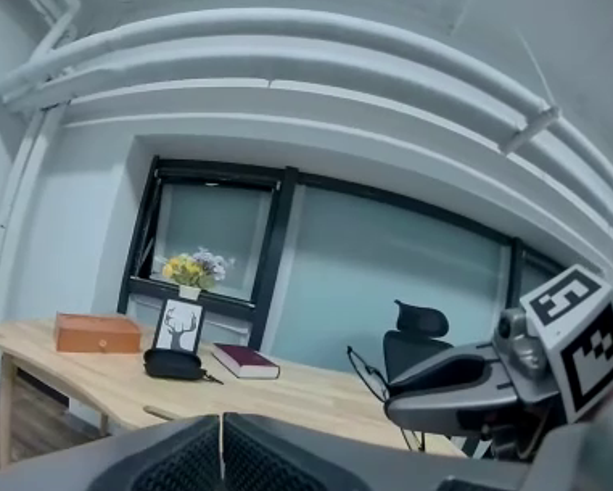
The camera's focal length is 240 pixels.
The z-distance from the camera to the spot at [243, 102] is 1.27 meters.
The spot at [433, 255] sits 1.64 meters from the camera.
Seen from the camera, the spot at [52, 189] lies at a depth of 1.08 meters.
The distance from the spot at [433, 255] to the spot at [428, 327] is 0.58 meters.
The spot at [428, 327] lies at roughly 1.21 meters from the camera.
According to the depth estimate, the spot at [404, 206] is 1.63 meters from the camera.
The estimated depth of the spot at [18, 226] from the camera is 0.82 meters.
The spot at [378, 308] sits 1.52 meters from the camera.
